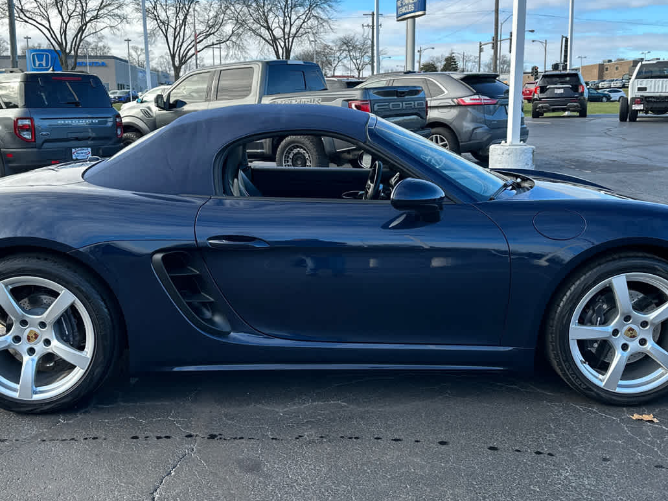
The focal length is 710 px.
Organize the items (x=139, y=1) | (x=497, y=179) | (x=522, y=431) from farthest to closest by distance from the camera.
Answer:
(x=139, y=1) > (x=497, y=179) > (x=522, y=431)

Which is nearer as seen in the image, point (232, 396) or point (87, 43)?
point (232, 396)

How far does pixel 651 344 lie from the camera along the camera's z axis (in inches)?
128

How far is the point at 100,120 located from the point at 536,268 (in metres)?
8.94

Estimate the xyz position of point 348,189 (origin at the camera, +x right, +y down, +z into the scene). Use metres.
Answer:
(0.09, -0.37, 4.27)

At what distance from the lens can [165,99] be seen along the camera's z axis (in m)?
12.7

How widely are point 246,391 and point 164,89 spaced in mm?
12011

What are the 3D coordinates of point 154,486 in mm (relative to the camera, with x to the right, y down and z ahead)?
(-673, 881, 2697)

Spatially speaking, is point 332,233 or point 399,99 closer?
point 332,233

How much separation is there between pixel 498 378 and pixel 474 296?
2.30 ft

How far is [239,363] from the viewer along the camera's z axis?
322 centimetres

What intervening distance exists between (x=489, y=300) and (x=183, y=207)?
55.9 inches

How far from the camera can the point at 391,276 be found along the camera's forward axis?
312cm

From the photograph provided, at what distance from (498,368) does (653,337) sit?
712 mm

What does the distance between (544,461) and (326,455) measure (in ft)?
2.82

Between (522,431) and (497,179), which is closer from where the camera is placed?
(522,431)

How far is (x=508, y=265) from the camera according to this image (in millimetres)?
3143

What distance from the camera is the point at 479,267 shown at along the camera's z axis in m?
3.14

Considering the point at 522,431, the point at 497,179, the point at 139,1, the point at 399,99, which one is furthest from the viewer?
the point at 139,1

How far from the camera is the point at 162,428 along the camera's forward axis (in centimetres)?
314

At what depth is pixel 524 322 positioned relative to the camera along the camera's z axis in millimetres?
3202

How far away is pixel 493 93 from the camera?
48.6 ft

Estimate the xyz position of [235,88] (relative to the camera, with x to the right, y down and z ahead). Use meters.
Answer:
(-1.67, -2.74, 11.94)
